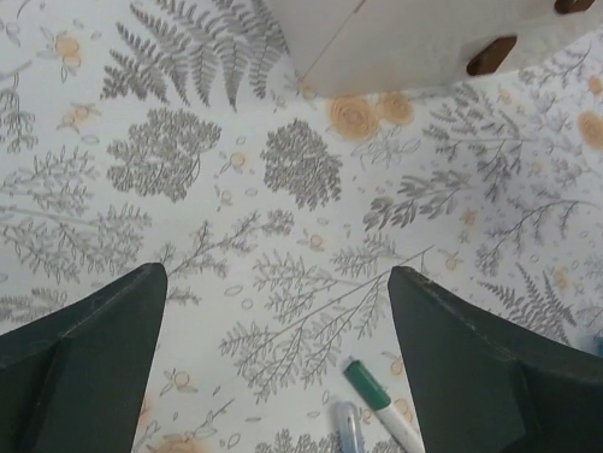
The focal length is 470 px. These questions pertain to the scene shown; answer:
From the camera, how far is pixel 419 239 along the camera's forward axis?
1.118 ft

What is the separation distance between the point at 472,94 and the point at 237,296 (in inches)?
10.52

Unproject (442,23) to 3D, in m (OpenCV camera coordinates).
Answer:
(0.085, -0.122, 0.284)

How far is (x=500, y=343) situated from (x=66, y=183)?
241 mm

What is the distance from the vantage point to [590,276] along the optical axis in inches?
15.79

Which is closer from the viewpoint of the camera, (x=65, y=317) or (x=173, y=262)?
(x=65, y=317)

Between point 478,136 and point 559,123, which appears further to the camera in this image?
point 559,123

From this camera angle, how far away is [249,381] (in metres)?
0.269

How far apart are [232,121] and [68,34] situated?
0.112 m

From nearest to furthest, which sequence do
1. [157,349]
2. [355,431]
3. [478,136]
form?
[157,349], [355,431], [478,136]

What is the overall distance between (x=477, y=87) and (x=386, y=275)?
0.642ft

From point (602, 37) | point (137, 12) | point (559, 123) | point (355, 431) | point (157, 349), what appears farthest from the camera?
point (602, 37)

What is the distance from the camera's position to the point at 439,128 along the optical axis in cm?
37.6

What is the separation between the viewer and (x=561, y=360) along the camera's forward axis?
0.257 ft

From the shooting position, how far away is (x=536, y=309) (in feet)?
1.207

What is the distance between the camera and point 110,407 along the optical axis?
0.103 metres

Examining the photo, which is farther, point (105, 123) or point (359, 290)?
point (359, 290)

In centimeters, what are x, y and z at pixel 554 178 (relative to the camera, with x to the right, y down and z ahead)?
(21.8, -4.1, 41.4)

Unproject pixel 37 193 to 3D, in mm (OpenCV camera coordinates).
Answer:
(-143, -18, 248)

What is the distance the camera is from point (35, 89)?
0.855ft

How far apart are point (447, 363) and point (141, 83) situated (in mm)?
255

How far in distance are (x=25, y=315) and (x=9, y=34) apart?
16.2 centimetres

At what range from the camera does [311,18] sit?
298 millimetres
